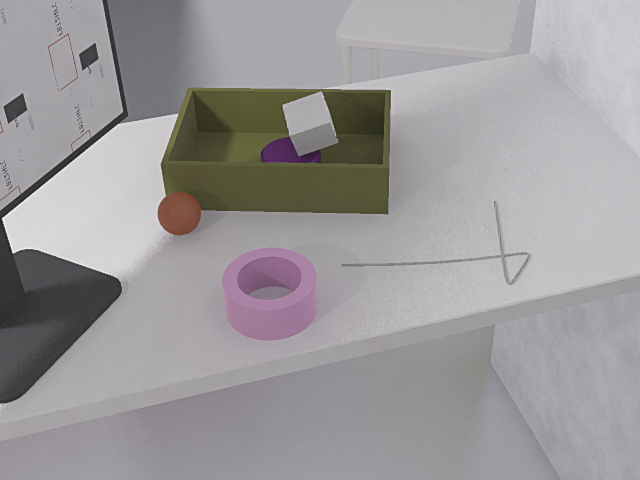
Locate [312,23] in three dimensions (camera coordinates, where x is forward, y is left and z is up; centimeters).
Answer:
(342.1, 2.8, 79.8)

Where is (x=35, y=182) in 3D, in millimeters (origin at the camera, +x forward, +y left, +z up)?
(1057, 324, 65)

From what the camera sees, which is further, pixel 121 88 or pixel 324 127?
pixel 324 127

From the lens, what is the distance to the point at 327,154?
135.5 centimetres

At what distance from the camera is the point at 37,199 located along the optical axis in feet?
4.243

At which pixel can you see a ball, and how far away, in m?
(179,213), 1.184 m

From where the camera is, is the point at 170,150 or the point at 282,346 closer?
the point at 282,346

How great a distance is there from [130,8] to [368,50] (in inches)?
38.53

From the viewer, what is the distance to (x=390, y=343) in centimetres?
108.4

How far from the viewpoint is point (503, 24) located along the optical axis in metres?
2.362

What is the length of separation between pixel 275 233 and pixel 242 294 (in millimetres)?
179

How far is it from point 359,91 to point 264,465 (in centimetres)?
87.3

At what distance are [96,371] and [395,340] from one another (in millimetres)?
342

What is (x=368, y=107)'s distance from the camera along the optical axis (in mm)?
1363

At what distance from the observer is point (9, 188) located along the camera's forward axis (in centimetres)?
102.0

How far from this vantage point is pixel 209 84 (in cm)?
309.2

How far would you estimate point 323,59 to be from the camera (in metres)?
3.204

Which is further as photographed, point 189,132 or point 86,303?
point 189,132
